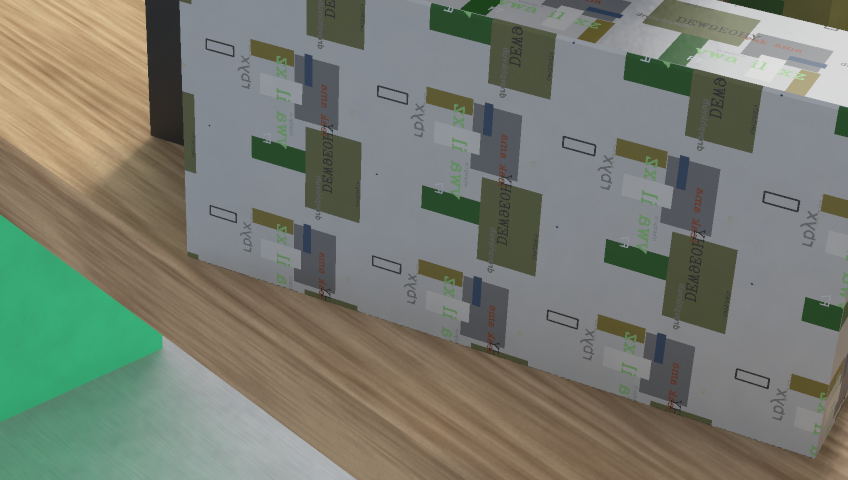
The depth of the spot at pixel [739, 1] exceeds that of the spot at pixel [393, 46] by 7.5 inches.
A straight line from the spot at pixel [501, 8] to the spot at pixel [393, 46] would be 1.2 inches long.
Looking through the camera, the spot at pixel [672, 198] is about 17.7 inches away.
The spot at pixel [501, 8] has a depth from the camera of 17.9 inches.
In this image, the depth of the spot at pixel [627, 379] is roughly 19.0 inches.
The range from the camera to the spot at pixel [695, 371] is 18.5 inches.
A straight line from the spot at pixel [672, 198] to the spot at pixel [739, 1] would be 8.9 inches long.
